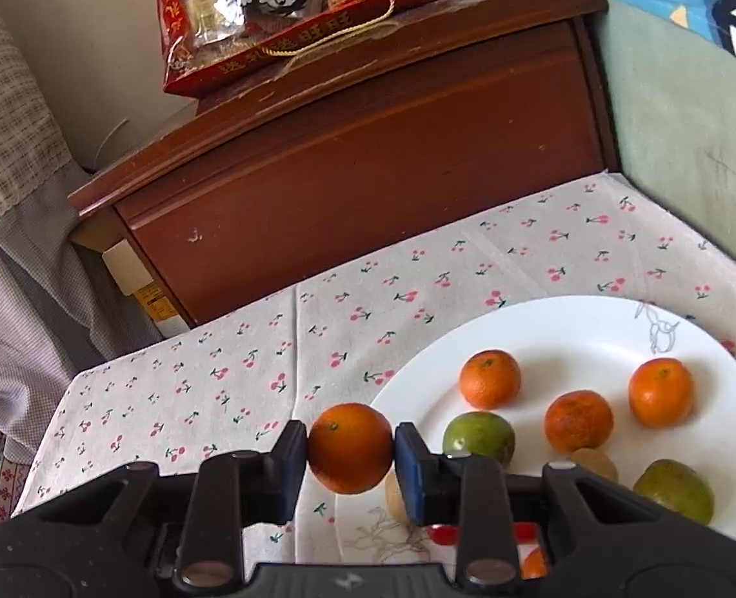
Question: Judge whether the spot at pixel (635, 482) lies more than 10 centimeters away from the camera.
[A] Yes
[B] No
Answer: A

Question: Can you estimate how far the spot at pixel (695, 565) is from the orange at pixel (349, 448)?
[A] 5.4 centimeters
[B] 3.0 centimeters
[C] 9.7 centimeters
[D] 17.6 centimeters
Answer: C

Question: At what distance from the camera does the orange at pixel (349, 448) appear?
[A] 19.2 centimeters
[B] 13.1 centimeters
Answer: B

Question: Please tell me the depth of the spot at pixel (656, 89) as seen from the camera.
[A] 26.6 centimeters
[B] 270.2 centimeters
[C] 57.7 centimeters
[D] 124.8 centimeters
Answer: A

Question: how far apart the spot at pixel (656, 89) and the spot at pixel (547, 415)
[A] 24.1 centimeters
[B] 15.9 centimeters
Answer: A

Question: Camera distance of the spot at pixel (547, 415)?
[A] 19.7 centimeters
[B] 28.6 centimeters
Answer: A

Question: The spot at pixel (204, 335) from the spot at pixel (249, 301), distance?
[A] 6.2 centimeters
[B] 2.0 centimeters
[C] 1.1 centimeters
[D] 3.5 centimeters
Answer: A

